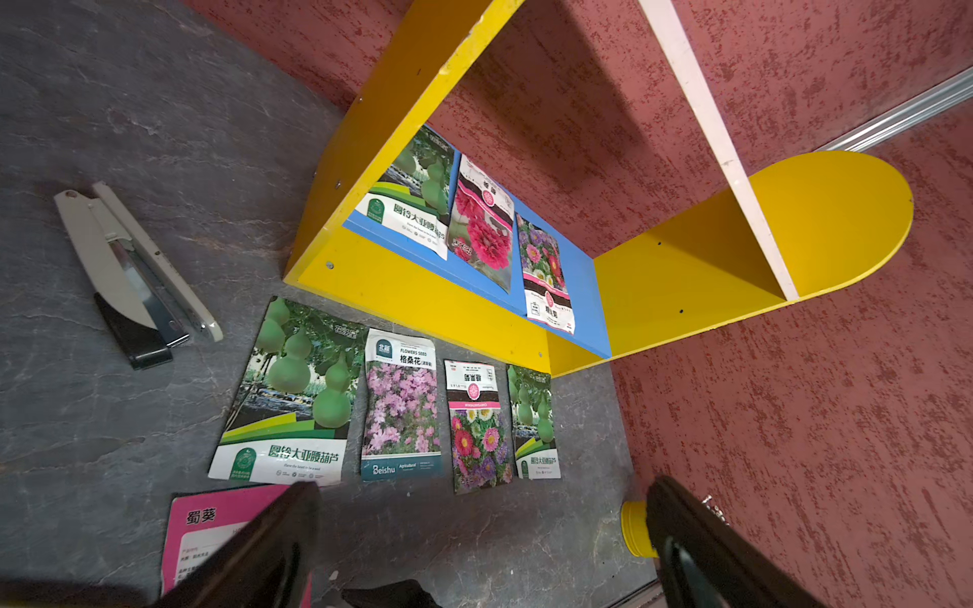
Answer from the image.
To centre the stapler, which direction would be counterproductive to pan, right or left? right
When laying out callouts, which side of the stapler, right or left, is nearer the gripper? right
